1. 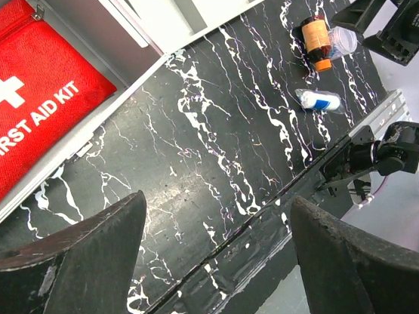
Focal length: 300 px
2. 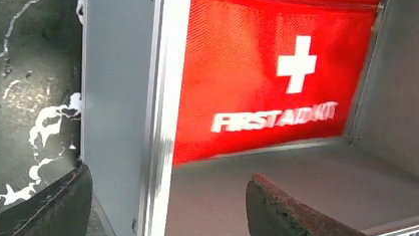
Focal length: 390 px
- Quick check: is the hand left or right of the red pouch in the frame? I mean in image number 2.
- Left
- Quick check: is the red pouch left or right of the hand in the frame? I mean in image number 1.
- Left
